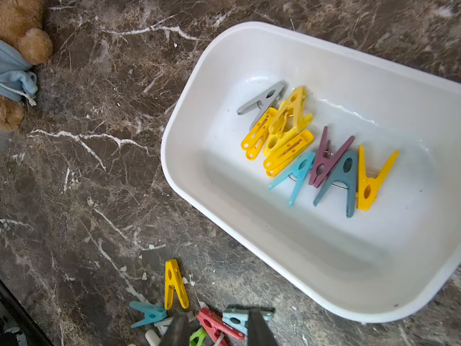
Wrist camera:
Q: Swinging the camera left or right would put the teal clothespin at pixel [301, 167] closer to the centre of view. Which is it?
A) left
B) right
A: B)
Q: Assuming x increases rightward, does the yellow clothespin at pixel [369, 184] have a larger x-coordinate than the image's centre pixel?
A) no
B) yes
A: B)
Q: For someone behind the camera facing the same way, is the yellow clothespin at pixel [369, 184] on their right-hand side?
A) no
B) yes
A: B)
